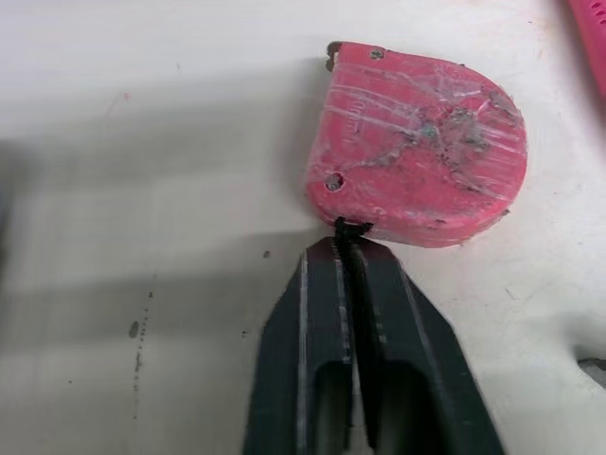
Operator: is the camera less than 4 centimetres away from the tape measure at pixel (418,160)
Robot: no
Operator: How much distance separates the camera from the point at (232,103), in cm?
Robot: 12.0 centimetres
Operator: Please tell me the depth of the point at (402,193) as seen from the camera. Answer in cm.
Robot: 9.0 centimetres
Operator: Work out whether the point at (184,342) or the point at (265,59) is the more distant one.
Robot: the point at (265,59)
Operator: Could you tell me how far apart the tape measure at pixel (418,160) and the point at (184,342) really are, in cm?
Robot: 7.5 centimetres
Operator: Tell me how far into the scene the point at (466,29) sits, measured from the camera. Answer in cm.
Robot: 13.4 centimetres
